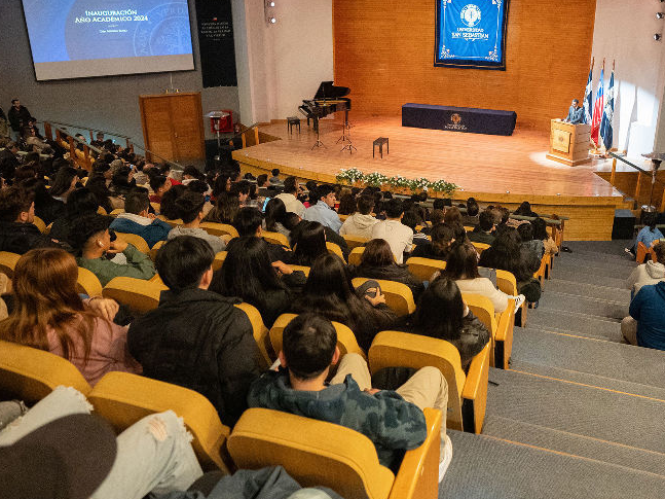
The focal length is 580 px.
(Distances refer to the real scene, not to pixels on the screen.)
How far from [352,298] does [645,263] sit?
116 inches

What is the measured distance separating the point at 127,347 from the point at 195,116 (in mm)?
11948

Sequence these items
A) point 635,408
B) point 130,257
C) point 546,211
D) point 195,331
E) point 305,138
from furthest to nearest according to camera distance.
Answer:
point 305,138 → point 546,211 → point 130,257 → point 635,408 → point 195,331

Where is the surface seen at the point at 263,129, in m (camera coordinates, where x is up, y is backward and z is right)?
(2.82, -13.72, -1.53)

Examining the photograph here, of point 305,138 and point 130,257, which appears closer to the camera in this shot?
point 130,257

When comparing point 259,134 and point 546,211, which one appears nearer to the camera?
point 546,211

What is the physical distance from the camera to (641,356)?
3749 mm

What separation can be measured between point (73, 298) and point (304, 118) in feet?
40.8

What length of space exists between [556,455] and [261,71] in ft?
40.9

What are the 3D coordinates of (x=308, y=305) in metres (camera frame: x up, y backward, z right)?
(-0.25, -2.80, -0.10)

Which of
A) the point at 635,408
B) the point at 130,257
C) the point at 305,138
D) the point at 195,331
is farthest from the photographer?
the point at 305,138

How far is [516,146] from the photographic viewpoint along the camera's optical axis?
12.2m

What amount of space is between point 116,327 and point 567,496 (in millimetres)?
2003

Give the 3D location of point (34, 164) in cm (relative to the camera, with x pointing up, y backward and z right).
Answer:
(86, -618, -287)

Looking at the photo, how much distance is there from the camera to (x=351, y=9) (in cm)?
1500

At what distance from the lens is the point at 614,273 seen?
6.67 m

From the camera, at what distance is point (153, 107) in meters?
13.2

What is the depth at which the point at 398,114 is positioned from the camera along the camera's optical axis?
1527cm

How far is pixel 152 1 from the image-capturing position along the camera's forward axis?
12.4m

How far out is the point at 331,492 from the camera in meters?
1.73

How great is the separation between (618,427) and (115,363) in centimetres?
249

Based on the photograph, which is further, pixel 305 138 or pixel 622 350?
pixel 305 138

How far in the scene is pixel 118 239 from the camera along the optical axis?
406 centimetres
